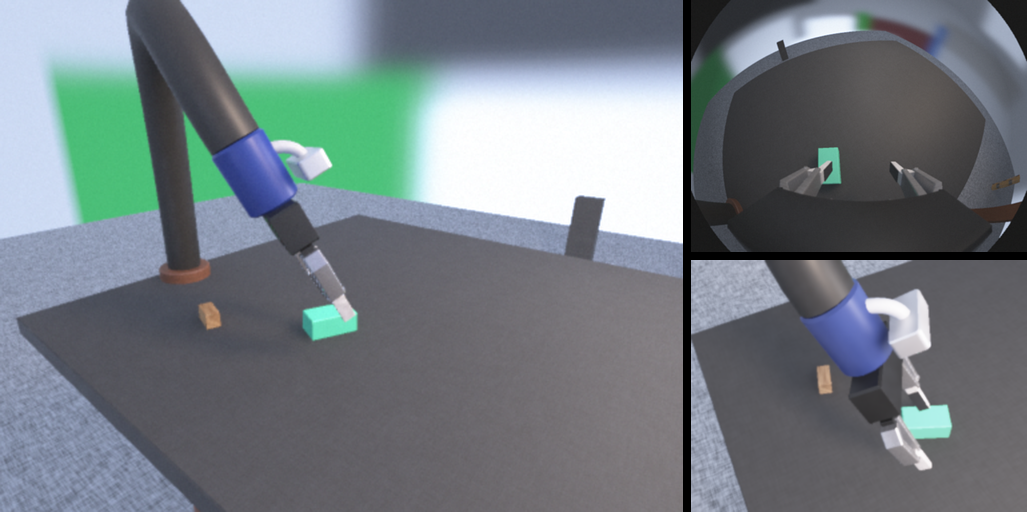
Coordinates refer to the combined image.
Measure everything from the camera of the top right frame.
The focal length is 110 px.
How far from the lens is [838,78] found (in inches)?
13.72

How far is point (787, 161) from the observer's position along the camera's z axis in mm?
206

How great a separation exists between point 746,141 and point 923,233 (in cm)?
40.5

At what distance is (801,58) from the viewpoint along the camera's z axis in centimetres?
42.6

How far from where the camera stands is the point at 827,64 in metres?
0.40

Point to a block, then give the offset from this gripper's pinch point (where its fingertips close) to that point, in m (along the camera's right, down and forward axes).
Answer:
(834, 157), offset (-0.048, -0.002, 0.040)

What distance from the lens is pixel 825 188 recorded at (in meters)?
0.19

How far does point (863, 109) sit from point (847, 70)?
18.8 centimetres

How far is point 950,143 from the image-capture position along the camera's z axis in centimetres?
25.6

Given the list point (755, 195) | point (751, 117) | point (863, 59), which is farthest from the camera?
point (863, 59)

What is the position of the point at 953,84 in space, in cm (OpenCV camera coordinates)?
(53.1, -23.1, 43.7)

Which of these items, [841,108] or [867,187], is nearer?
[867,187]

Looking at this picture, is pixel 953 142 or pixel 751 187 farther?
pixel 953 142

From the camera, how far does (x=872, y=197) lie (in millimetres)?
187

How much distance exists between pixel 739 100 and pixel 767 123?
297 mm

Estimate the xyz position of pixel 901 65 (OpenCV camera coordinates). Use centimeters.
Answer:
(19.6, -27.5, 43.5)

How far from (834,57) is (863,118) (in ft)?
1.16

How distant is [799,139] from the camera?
0.23 metres
